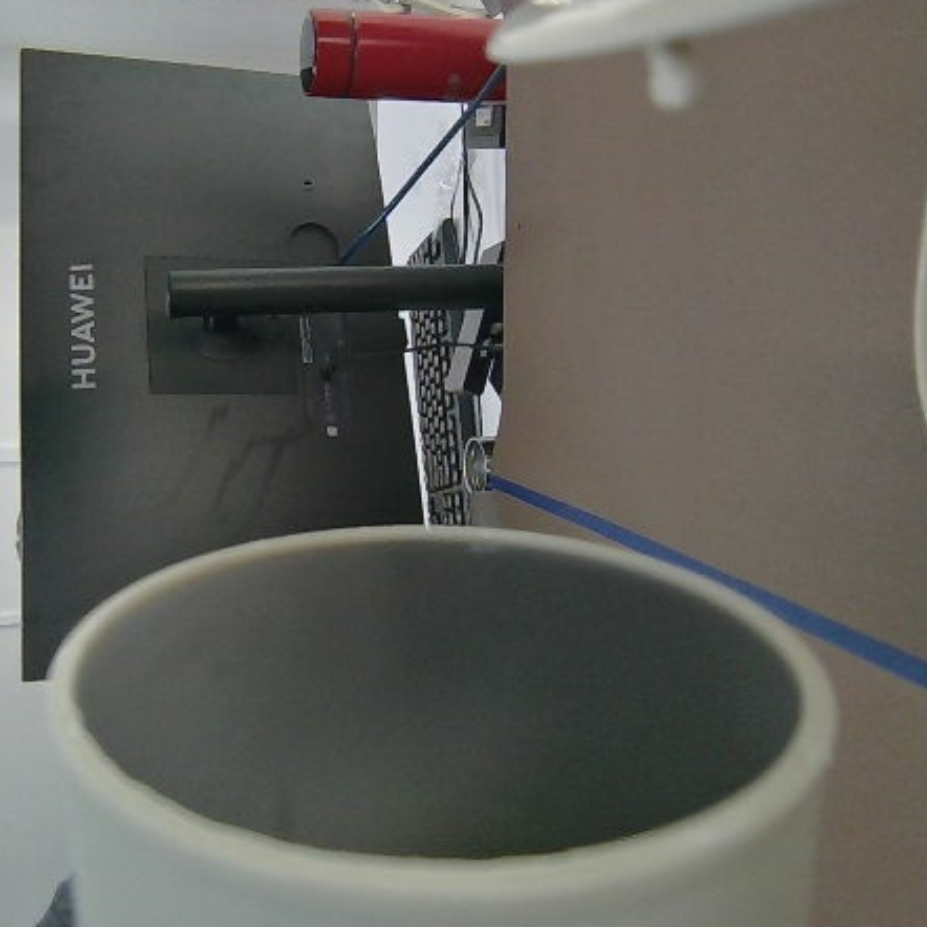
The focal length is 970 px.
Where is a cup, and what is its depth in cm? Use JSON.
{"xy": [391, 726], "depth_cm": 14.2}
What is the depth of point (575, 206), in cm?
58.7
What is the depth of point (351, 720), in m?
0.14
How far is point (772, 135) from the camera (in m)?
0.41
